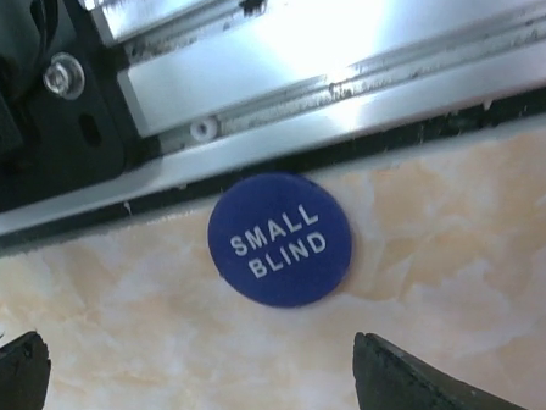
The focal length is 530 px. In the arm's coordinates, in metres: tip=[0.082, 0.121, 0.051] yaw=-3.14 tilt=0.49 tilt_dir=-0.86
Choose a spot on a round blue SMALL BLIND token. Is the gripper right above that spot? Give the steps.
Round blue SMALL BLIND token: at (280, 242)
Where the gripper would land: (236, 272)
Offset right in the picture ≈ 0.014 m
Offset up in the picture ≈ 0.015 m
Picture right, in the arm's axes = (cos(yaw), sin(yaw)) = (cos(-3.14), sin(-3.14)) = (-1.000, -0.002)
Picture up, in the arm's axes = (-sin(yaw), cos(yaw)) = (0.002, -1.000)
Move = offset right * picture right + offset up * picture up = 0.014 * (-1.000, -0.002) + 0.015 * (0.002, -1.000) = (-0.014, -0.015) m
New position = tip + move = (0.082, 0.121) + (-0.014, -0.015) = (0.068, 0.106) m
Length of the move = sqrt((-0.014)^2 + (-0.015)^2) = 0.021 m
Lined up (within 0.02 m)? 0.021 >= 0.02, so no
